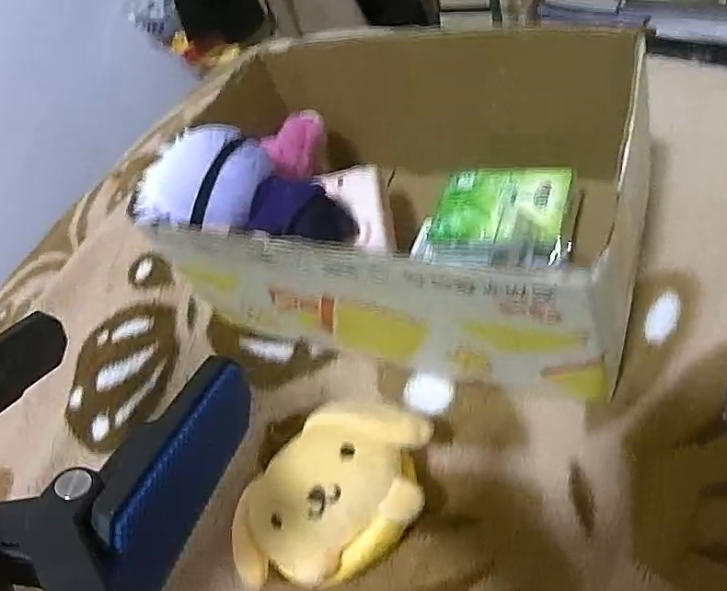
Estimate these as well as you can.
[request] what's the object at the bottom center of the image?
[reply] a yellow plush dog
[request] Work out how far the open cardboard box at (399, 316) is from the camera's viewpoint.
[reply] 24 centimetres
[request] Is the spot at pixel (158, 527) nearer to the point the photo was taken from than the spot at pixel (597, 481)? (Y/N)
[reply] Y
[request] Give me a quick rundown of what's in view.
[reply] An open cardboard box sits on a patterned blanket, holding a plush with a pale lavender head, something pink, and a shiny green packet. A yellow plush dog lies on the blanket in front of the box. Black and blue gripper parts show at the lower left.
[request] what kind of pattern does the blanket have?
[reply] It has brown shapes with white patches on a tan background.
